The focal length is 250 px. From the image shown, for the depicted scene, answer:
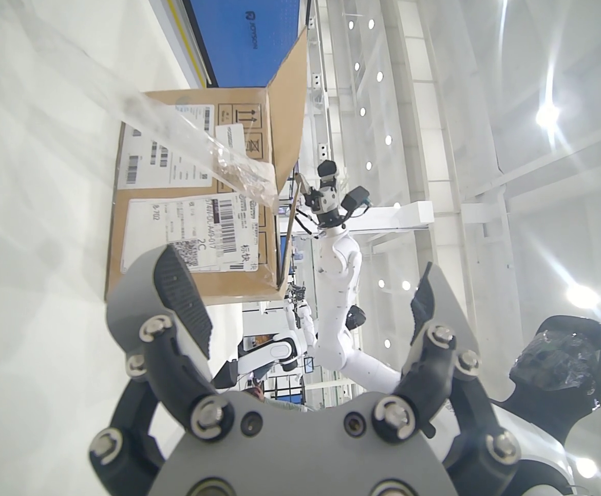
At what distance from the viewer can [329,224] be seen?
0.592 metres

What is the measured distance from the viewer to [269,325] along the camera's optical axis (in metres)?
2.824

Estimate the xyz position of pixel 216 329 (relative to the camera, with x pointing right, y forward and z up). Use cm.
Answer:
(-19.9, 57.7, -19.2)

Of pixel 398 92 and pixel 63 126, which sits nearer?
pixel 63 126

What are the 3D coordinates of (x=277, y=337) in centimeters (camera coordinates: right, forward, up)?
(-21.1, 224.2, -82.3)

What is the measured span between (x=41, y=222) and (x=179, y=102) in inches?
7.31

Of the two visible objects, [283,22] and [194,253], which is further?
[283,22]

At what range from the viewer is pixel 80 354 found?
0.193 meters

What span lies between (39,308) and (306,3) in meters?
2.793

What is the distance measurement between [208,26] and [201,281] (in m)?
2.848

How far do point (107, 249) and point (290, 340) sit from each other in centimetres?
213.7

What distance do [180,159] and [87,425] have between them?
25.6 centimetres

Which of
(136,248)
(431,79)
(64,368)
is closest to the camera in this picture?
(64,368)

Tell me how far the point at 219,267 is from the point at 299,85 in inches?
12.08

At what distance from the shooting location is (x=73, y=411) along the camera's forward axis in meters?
0.178

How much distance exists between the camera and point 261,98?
279 mm

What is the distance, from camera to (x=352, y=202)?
1.688ft

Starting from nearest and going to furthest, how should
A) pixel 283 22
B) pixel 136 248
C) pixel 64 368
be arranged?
1. pixel 64 368
2. pixel 136 248
3. pixel 283 22

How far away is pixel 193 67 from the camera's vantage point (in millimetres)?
2385

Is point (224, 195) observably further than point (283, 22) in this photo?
No

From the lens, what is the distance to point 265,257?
245 mm

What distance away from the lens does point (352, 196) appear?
0.514m

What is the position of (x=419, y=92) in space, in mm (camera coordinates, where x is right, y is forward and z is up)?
(3069, 6180, 4026)
